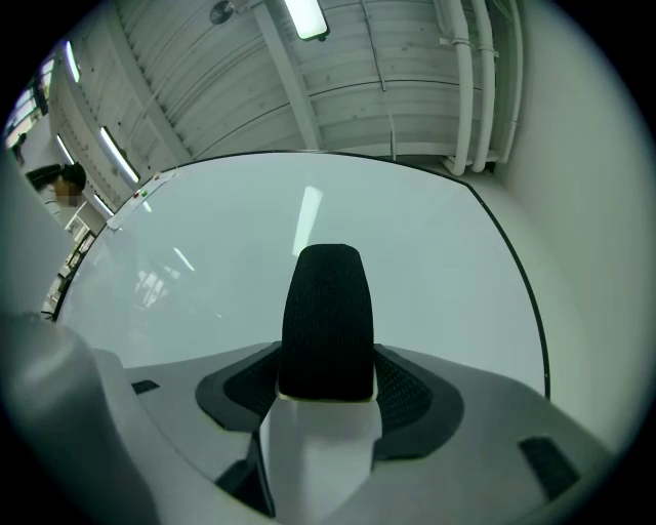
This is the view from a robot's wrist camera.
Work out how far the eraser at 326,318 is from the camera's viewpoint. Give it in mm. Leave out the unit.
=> 102
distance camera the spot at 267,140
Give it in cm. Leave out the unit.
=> 123.0
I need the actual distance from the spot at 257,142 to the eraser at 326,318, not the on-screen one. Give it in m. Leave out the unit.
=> 1.864
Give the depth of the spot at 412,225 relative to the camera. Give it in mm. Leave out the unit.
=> 202
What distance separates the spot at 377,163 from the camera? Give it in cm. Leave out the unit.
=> 33.3
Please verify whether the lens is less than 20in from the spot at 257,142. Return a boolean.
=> false
